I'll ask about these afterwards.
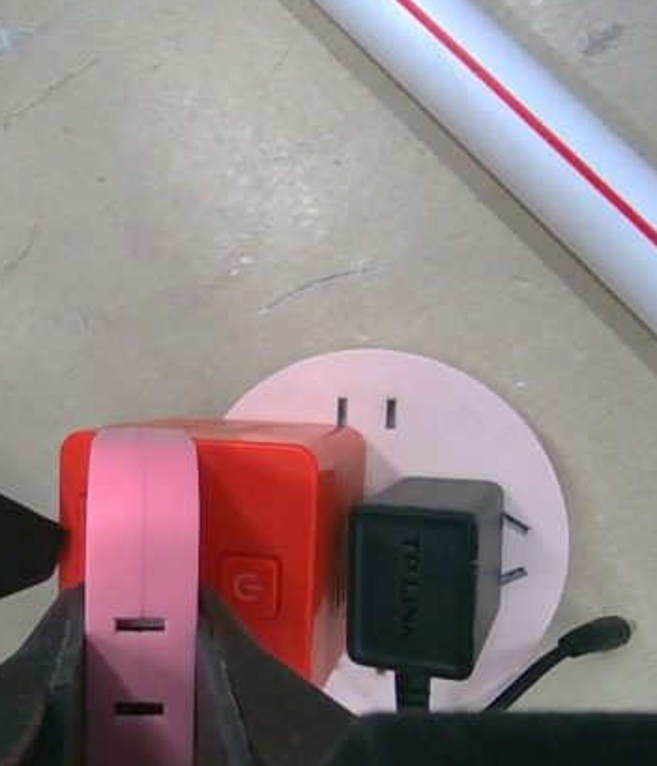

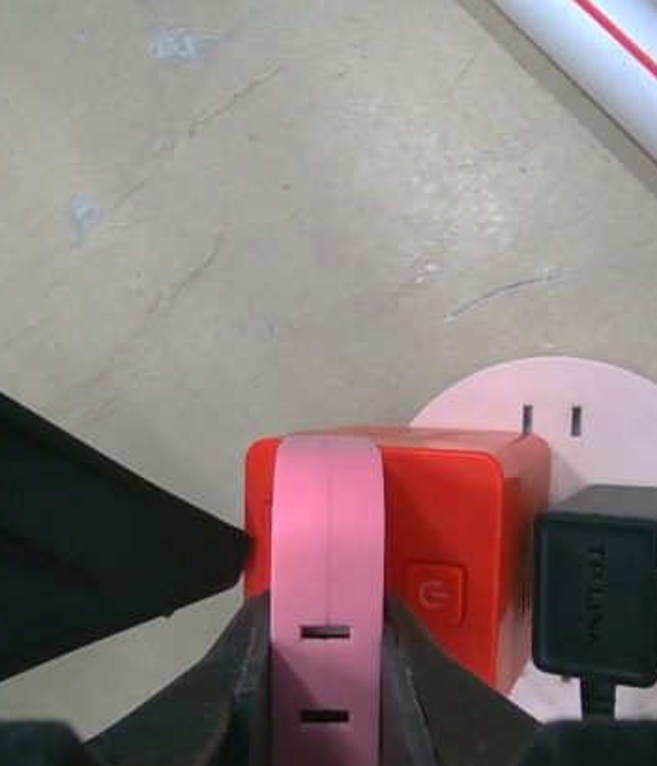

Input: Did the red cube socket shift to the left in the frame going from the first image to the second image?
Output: no
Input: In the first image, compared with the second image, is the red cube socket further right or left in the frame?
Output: left
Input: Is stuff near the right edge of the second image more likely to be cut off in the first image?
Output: no
